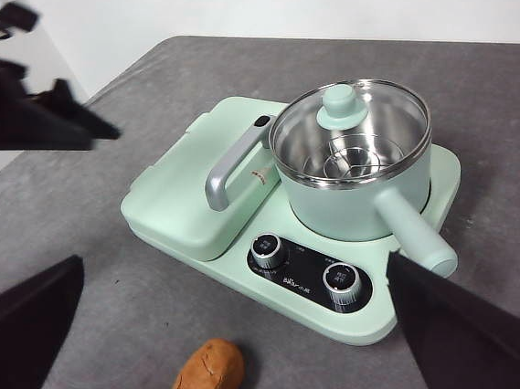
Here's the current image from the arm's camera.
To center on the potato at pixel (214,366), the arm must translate left.
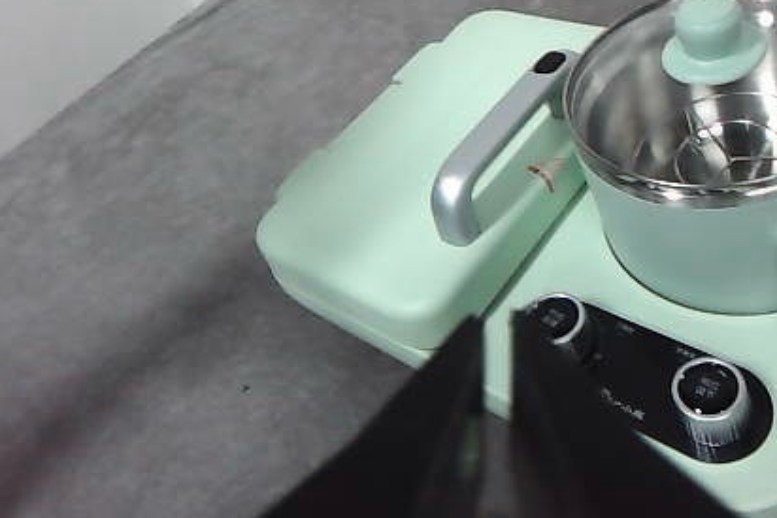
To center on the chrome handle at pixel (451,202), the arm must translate left.
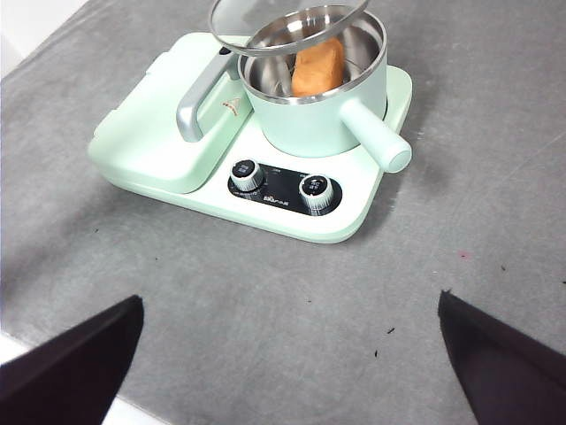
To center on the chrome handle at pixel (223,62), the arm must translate left.
